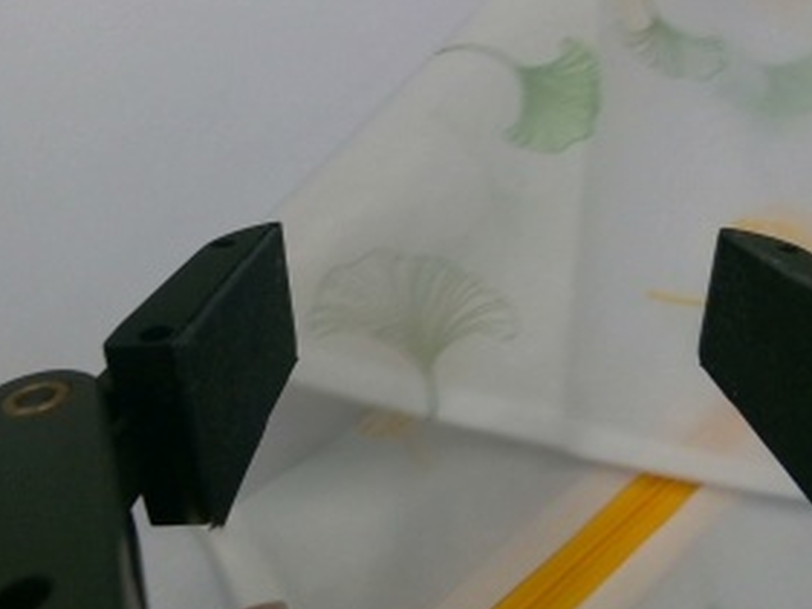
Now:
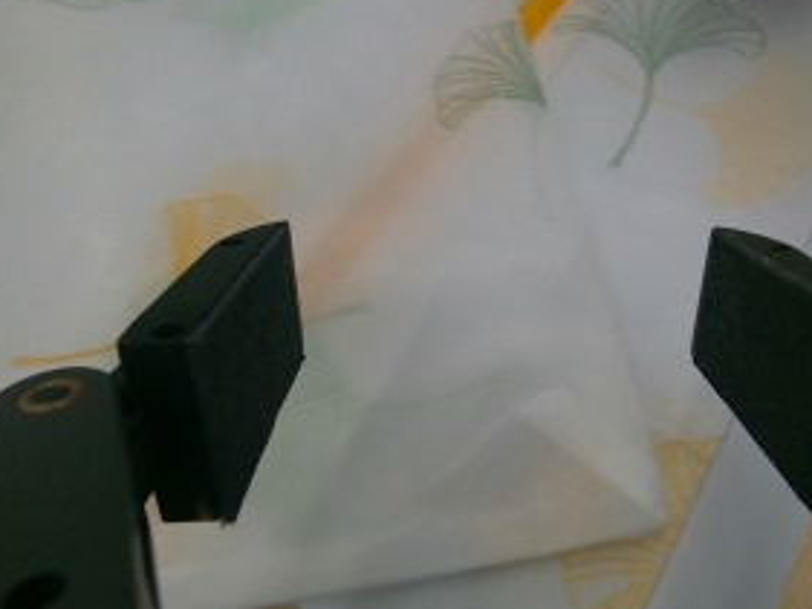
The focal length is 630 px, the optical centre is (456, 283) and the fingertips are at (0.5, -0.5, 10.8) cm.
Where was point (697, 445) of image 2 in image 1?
out of view
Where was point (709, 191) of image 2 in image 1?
out of view
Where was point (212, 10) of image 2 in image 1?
[743, 96]
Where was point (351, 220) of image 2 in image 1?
out of view
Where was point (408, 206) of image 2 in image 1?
out of view
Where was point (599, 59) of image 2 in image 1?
out of view
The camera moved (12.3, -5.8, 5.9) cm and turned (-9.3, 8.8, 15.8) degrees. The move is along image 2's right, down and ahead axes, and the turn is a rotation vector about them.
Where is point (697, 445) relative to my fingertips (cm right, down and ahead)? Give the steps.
In image 1: out of view, so can't triangulate
Depth ≈ 13.5 cm
Right of the camera = (x − centre x) × depth ÷ focal length = (697 − 456) × 13.5 ÷ 630 = 5.2 cm
Down from the camera = (y − centre y) × depth ÷ focal length = (445 − 283) × 13.5 ÷ 630 = 3.5 cm
From the fingertips = (right, down, depth) − fingertips = (5.2, 3.5, 13.5) − (0.5, -0.5, 10.8) = (4.7, 4.0, 2.7) cm
Between the fingers? no
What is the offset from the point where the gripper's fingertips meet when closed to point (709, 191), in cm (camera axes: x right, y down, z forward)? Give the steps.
In image 1: out of view, so can't triangulate
Depth ≈ 16.2 cm
Right of the camera = (x − centre x) × depth ÷ focal length = (709 − 456) × 16.2 ÷ 630 = 6.5 cm
Down from the camera = (y − centre y) × depth ÷ focal length = (191 − 283) × 16.2 ÷ 630 = -2.4 cm
From the fingertips = (right, down, depth) − fingertips = (6.5, -2.4, 16.2) − (0.5, -0.5, 10.8) = (6.0, -1.9, 5.4) cm
Between the fingers? no
